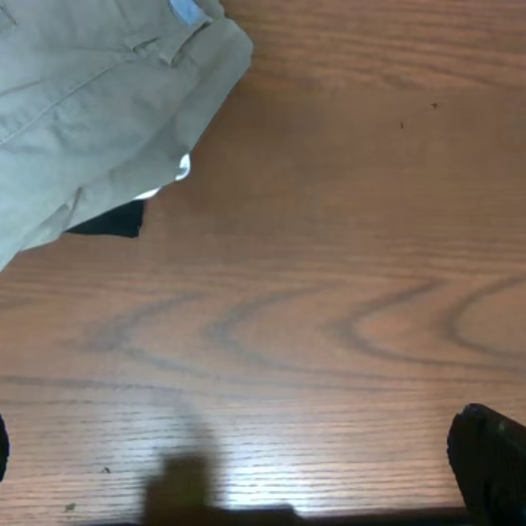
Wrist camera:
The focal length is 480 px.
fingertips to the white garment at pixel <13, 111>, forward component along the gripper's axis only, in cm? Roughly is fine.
22 cm
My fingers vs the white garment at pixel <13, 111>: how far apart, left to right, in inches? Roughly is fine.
5 in left
